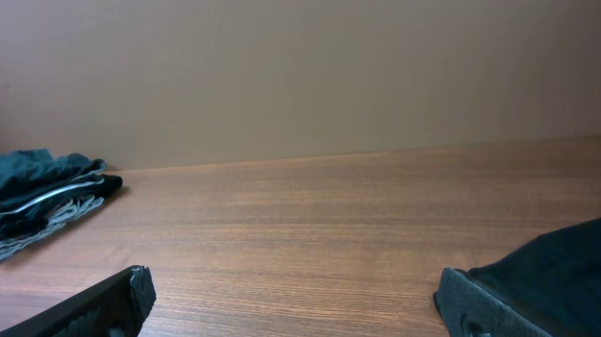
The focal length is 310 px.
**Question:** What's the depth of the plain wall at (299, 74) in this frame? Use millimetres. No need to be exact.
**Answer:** 565 millimeters

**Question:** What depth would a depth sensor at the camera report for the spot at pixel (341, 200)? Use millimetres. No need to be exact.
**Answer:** 479 millimeters

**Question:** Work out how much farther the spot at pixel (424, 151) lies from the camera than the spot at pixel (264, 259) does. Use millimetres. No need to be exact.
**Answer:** 194 millimeters

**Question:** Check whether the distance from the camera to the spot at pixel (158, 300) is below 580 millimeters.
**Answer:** yep

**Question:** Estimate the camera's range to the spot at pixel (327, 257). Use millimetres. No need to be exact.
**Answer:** 371 millimeters

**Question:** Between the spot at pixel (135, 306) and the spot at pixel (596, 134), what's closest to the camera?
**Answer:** the spot at pixel (135, 306)

